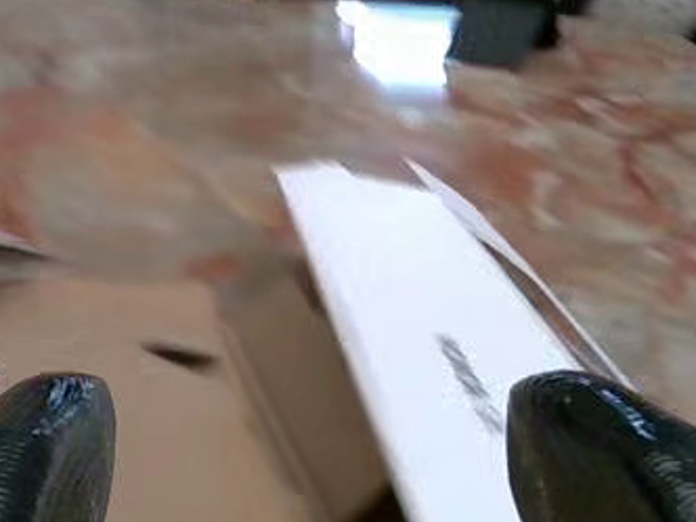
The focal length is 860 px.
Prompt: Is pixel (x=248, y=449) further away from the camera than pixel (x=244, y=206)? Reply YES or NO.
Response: NO.

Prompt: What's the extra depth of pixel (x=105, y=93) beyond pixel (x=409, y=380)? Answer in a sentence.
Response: The distance from the camera to pixel (x=105, y=93) exceeds that to pixel (x=409, y=380) by 13.3 in.

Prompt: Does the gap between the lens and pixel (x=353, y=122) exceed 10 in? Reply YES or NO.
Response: YES.

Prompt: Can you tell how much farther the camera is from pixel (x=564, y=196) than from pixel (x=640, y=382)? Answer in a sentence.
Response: Seen from the camera, pixel (x=564, y=196) lies further off than pixel (x=640, y=382) by about 6.0 in.

